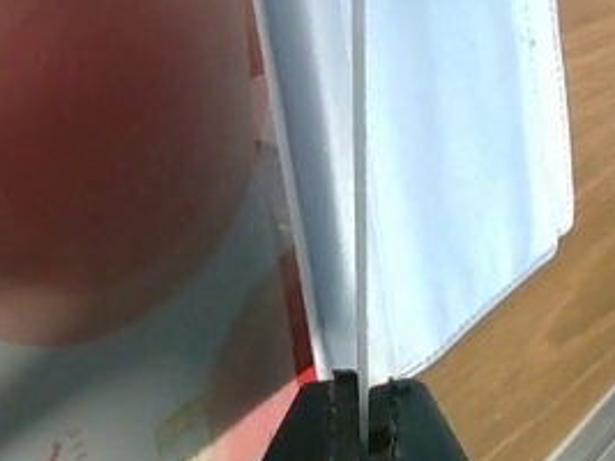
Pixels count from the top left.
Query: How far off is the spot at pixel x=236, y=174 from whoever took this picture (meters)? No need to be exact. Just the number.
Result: 0.13
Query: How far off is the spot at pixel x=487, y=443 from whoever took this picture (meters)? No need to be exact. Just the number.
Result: 0.21
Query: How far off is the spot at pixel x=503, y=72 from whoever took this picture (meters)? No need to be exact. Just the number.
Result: 0.17
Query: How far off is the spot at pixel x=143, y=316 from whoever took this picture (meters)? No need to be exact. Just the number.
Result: 0.12
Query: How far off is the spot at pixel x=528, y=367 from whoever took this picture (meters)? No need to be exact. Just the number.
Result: 0.22
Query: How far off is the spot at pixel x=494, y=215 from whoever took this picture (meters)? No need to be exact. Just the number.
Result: 0.17
